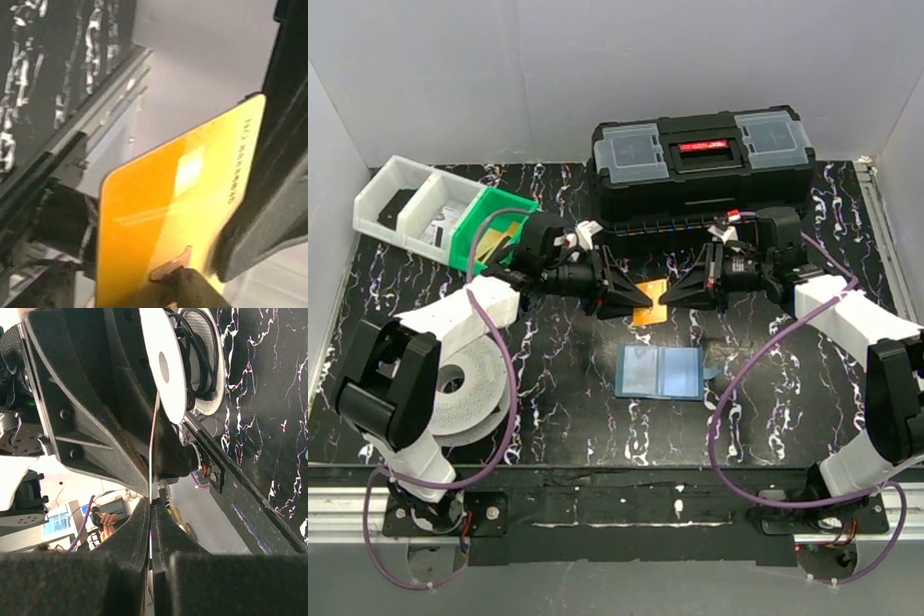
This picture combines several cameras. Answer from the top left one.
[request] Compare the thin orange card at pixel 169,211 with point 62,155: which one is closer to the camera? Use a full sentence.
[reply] Of the thin orange card at pixel 169,211 and point 62,155, the lower depth value goes to the thin orange card at pixel 169,211.
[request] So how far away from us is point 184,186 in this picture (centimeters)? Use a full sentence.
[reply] The depth of point 184,186 is 12.4 centimeters.
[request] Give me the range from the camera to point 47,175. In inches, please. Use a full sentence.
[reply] Relative to the camera, point 47,175 sits at a depth of 21.4 inches.
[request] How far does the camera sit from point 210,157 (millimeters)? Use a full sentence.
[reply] The distance from the camera to point 210,157 is 128 millimeters.
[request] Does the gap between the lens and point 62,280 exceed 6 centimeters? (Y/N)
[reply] Y
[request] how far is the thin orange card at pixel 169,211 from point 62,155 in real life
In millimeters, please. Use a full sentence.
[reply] The actual distance between point 62,155 and the thin orange card at pixel 169,211 is close to 457 millimeters.
